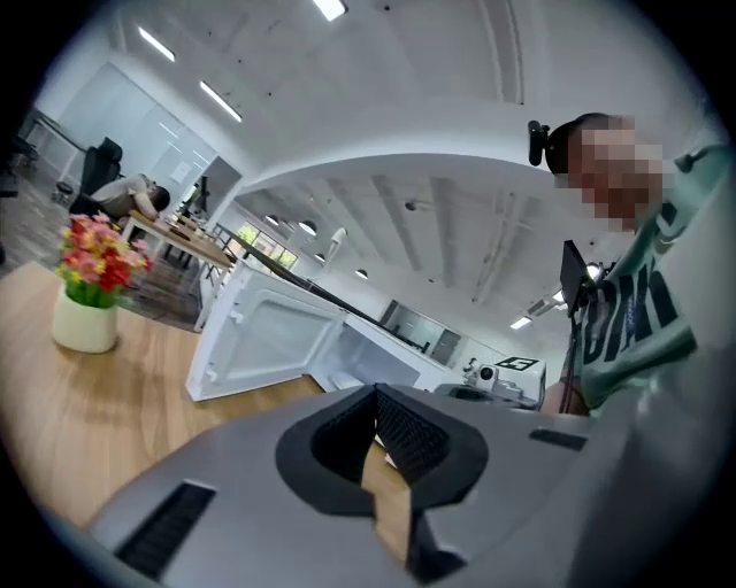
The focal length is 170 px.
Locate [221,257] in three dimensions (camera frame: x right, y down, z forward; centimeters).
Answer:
(-145.0, -41.1, 136.0)

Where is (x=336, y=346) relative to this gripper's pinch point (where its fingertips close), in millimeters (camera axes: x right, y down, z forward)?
(-125, 105, 465)

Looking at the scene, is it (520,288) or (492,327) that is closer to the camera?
(520,288)

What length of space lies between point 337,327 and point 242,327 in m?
0.32

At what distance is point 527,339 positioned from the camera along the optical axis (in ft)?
14.45

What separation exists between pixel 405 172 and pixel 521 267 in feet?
10.88

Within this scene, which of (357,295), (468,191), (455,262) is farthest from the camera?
(357,295)

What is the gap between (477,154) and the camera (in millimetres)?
785

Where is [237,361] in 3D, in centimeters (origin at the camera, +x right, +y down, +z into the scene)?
(-23.8, 11.0, 25.7)

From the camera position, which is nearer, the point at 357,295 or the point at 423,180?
the point at 423,180

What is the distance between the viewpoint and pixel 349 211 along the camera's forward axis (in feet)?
14.84

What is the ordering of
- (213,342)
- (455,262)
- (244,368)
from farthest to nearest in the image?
(455,262)
(244,368)
(213,342)

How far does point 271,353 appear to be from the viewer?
338 millimetres

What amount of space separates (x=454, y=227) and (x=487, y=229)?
70.7cm

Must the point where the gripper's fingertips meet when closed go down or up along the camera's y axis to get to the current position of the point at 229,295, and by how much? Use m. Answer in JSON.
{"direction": "up", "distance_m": 0.060}

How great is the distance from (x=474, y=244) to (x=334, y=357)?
154.64 inches

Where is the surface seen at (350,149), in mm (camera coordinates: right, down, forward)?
(-216, -1570, 1475)

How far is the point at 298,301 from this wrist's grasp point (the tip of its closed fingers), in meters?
0.27

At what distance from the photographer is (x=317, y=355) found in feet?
1.69

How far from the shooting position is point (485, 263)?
3507mm

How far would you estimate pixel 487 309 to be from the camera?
5.37 m

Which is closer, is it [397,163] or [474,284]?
[397,163]

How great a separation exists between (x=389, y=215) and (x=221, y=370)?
14.797 feet

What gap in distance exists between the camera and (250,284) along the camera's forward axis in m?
0.22

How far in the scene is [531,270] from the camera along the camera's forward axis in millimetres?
2746

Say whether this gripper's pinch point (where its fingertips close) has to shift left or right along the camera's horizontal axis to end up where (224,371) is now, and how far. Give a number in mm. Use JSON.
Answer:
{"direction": "left", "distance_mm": 251}

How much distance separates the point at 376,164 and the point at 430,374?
159.9 cm
